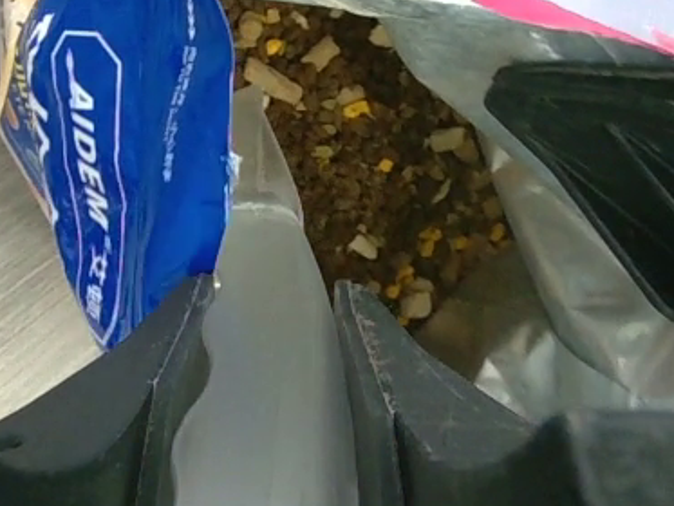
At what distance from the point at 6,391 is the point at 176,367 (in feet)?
1.086

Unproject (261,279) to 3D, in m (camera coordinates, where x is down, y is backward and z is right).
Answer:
(0.005, -0.145, -0.014)

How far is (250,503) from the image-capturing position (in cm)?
10.1

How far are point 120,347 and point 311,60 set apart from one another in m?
0.280

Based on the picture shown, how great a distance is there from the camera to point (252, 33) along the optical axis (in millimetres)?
354

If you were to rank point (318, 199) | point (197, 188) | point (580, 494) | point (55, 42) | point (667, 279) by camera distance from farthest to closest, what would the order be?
point (318, 199)
point (667, 279)
point (55, 42)
point (197, 188)
point (580, 494)

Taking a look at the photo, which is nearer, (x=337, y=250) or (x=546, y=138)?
(x=546, y=138)

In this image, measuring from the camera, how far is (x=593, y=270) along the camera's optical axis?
25.8 cm

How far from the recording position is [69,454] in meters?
0.067

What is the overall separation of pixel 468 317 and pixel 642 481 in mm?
311

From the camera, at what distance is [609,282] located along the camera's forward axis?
253mm

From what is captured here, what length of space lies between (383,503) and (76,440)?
0.029 metres

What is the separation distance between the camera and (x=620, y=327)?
0.248 m

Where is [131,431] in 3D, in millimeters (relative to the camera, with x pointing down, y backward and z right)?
(17, -75, -20)

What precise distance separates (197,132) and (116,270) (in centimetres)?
5.0

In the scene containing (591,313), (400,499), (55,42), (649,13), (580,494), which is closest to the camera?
(580,494)

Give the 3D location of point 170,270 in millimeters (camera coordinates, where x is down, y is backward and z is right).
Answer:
(3, -146, -32)

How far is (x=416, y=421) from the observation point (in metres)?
0.080

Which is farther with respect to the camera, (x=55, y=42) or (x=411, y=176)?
(x=411, y=176)

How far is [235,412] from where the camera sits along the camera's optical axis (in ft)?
0.378

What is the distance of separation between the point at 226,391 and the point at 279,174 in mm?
80

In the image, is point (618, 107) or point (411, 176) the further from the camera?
point (411, 176)

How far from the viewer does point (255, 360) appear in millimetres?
125
